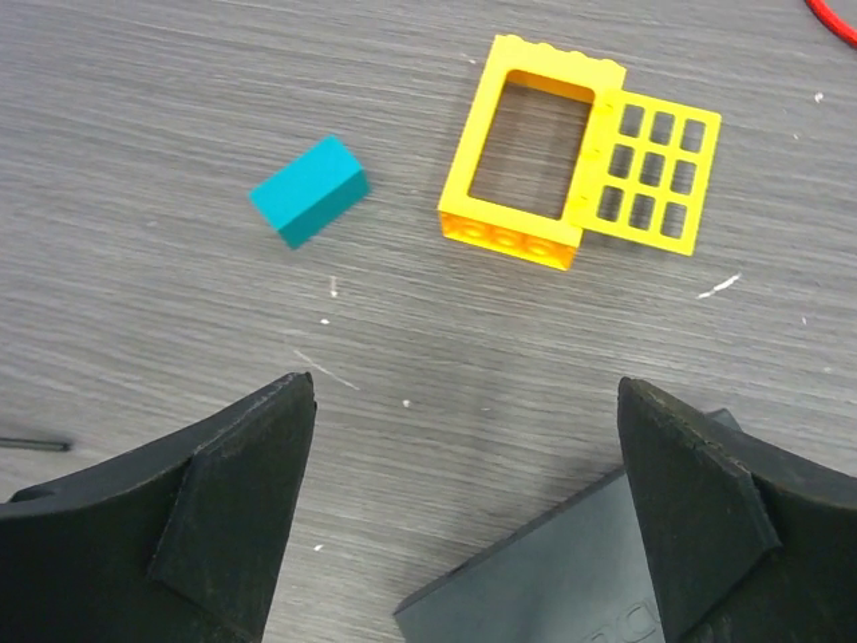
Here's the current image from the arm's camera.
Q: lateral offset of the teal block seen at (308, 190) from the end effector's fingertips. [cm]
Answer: 7.4 centimetres to the left.
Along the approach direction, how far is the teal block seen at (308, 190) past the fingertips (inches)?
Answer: Approximately 5.4 inches.
